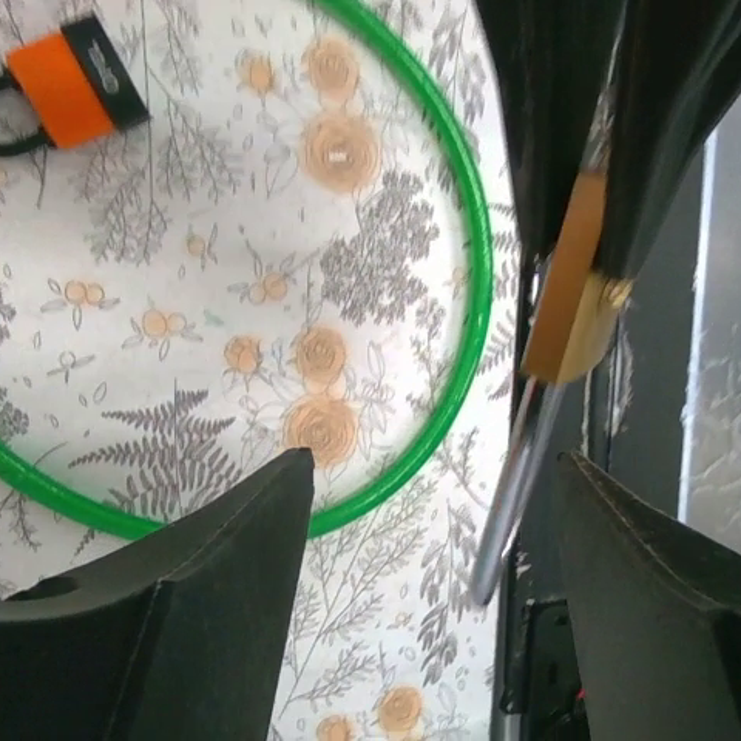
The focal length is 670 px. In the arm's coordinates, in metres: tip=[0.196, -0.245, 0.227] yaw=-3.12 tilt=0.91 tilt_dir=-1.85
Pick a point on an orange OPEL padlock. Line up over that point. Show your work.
Orange OPEL padlock: pixel (65, 70)
Where the gripper would land: (292, 405)
Error right in the picture ≈ -0.100 m
Error up in the picture ≈ 0.146 m
Picture right, in the arm's axes = (cos(yaw), sin(yaw)) = (cos(-3.12), sin(-3.12)) = (-1.000, -0.022)
Picture up, in the arm's axes = (-sin(yaw), cos(yaw)) = (0.022, -1.000)
Move = error right × picture right + error up × picture up = -0.100 × (-1.000, -0.022) + 0.146 × (0.022, -1.000) = (0.103, -0.144) m
New position = tip + move = (0.196, -0.245) + (0.103, -0.144) = (0.299, -0.389) m
Length of the move = √(0.103² + (-0.144)²) = 0.177 m
Lined up already (within 0.02 m)? 0.177 ≥ 0.02, so no
